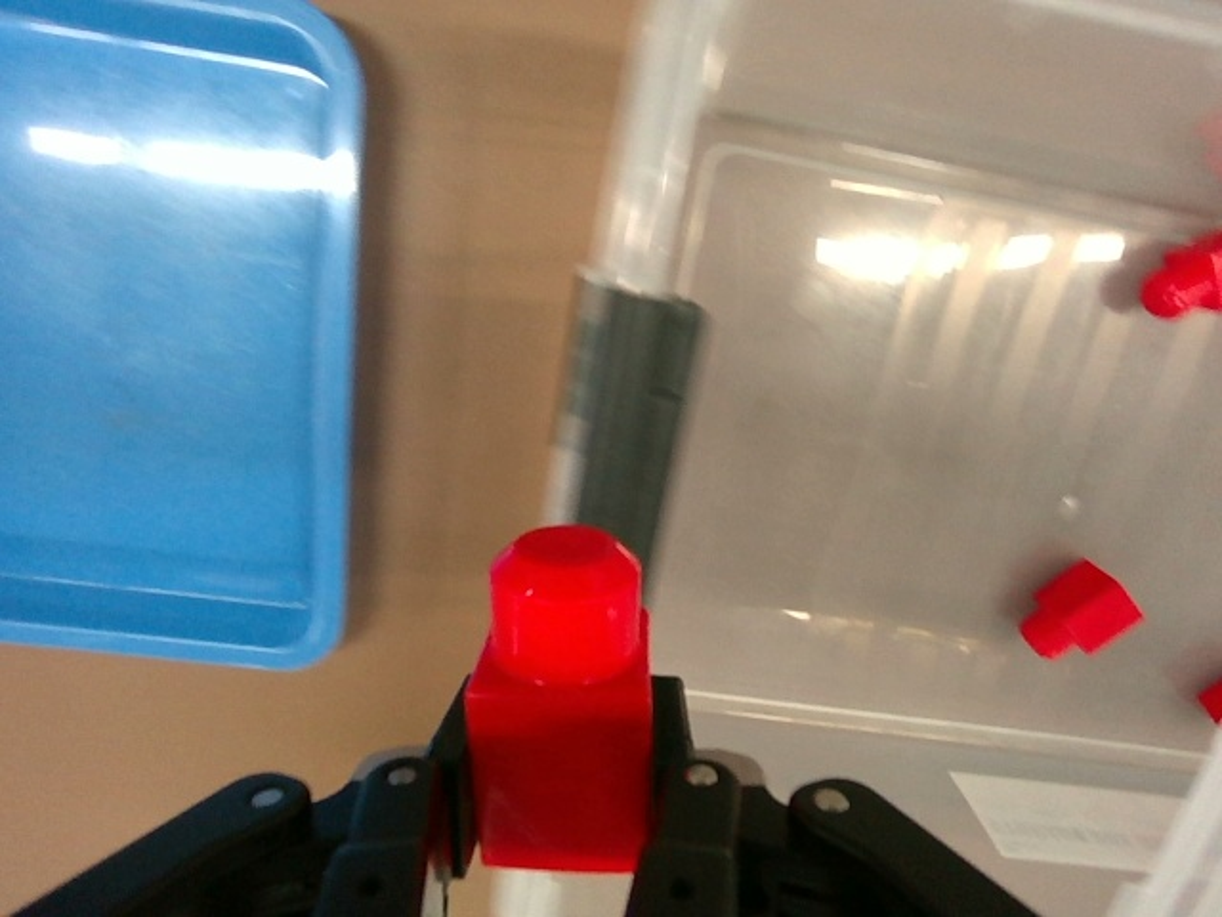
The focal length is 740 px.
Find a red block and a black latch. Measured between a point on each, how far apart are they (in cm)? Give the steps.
Red block: pixel (564, 698), depth ≈ 12.4 cm
Black latch: pixel (629, 421), depth ≈ 22.7 cm
Difference in the image plane ≈ 5.4 cm
Depth difference = 22.7 − 12.4 = 10.3 cm
Distance = √(difference in the image plane² + depth difference²) = √(5.4² + 10.3²) = 11.6 cm
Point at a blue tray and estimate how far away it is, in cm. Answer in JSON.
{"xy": [170, 344], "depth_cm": 37.8}
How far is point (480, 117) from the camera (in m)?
0.352
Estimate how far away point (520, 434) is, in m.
0.401
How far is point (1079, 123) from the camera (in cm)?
35.0
